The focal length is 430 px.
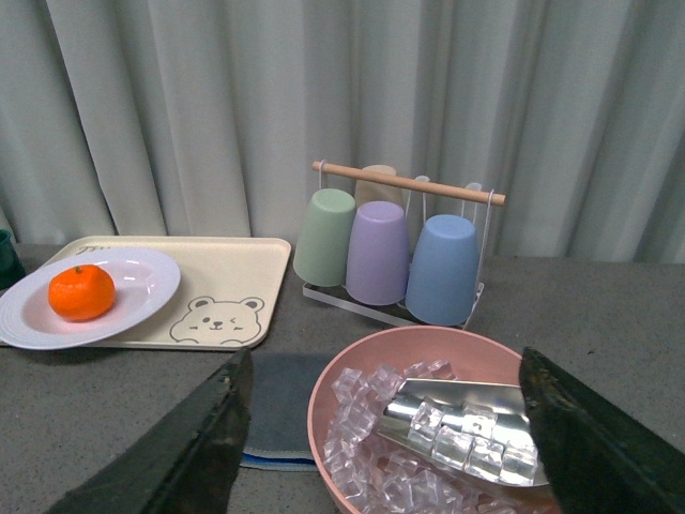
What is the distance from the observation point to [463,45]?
1.937ft

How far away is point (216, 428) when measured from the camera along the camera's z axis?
0.078m

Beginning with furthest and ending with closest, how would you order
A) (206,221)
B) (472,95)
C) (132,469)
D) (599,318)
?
(206,221) > (472,95) > (599,318) > (132,469)

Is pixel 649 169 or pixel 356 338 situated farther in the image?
pixel 649 169

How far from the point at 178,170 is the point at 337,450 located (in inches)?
20.07

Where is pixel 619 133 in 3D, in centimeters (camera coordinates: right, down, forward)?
(41.7, -19.5, 63.8)

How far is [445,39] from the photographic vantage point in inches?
23.12

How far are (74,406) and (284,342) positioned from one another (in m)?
0.235

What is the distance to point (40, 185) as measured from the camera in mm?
691

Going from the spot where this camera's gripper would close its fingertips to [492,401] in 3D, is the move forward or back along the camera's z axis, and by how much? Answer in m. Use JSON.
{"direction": "forward", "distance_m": 0.229}

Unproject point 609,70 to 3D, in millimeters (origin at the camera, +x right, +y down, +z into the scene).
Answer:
(354, -256, 561)

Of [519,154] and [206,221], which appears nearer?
[519,154]

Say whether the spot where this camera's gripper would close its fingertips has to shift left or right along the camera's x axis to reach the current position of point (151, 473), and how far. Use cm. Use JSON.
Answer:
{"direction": "left", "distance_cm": 3.7}

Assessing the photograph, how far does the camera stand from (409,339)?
1.313 ft

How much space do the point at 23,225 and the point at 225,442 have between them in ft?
2.908

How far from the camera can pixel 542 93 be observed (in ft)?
2.043

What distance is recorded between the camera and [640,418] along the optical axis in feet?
1.421

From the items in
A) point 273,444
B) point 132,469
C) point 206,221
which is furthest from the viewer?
point 206,221

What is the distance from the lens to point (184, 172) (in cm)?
66.1

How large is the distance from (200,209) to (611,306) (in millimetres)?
642

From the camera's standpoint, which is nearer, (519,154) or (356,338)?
(356,338)

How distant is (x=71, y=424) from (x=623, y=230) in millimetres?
801

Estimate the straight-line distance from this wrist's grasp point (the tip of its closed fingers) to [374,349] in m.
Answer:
0.295

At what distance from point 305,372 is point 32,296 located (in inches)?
16.23

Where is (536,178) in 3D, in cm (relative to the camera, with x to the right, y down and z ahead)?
(31.0, -13.4, 67.9)

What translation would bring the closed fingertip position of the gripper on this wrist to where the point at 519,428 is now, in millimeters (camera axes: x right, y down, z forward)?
(120, 99, 207)

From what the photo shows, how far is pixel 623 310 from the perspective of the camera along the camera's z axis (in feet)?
1.930
